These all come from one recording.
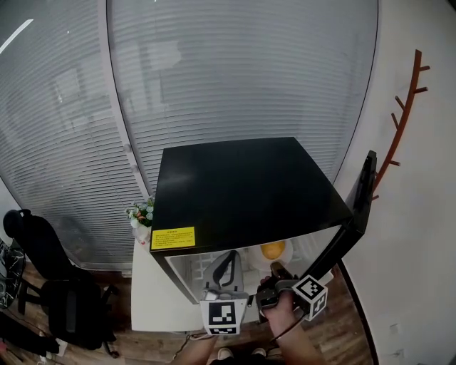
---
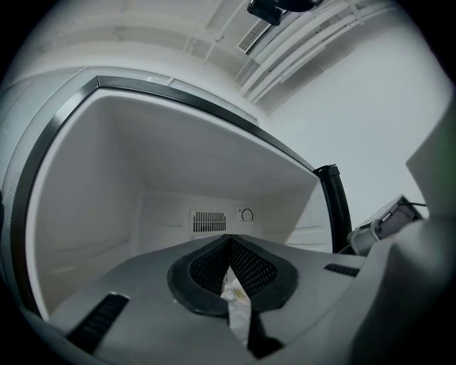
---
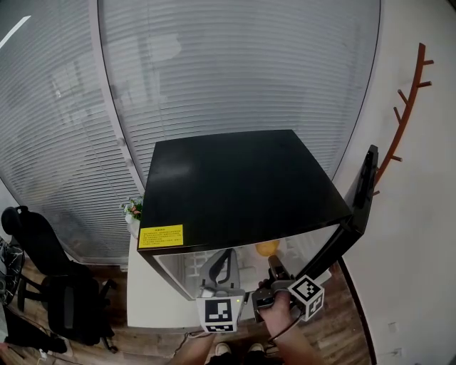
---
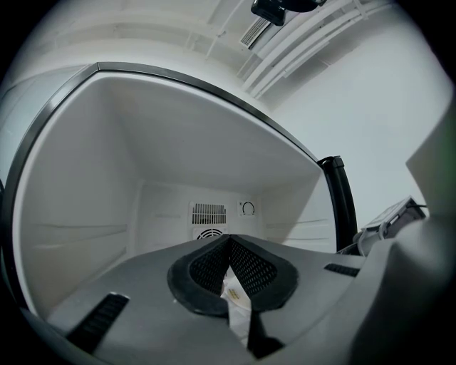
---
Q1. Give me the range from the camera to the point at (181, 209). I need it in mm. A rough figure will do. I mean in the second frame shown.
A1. 231 millimeters

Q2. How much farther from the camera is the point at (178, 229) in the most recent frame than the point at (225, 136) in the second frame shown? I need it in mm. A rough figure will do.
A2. 110 millimeters

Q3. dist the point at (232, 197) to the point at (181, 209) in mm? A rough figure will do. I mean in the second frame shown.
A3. 131 millimeters

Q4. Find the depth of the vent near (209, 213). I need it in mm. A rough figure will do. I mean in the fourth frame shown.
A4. 253 millimeters

